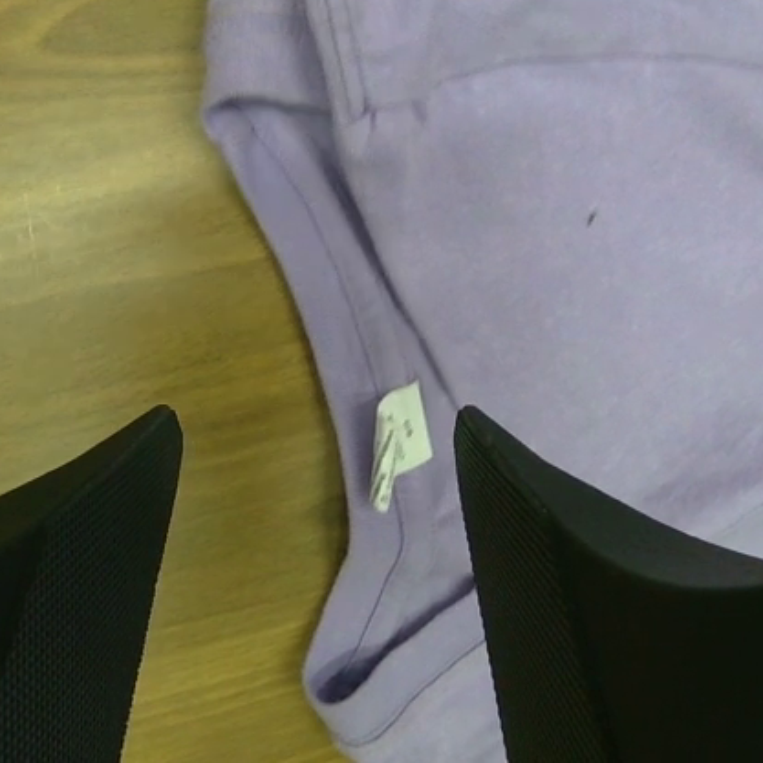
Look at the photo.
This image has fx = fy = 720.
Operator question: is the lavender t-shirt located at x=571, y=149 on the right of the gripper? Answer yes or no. Yes.
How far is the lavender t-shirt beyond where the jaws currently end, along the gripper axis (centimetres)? 9.3 centimeters.
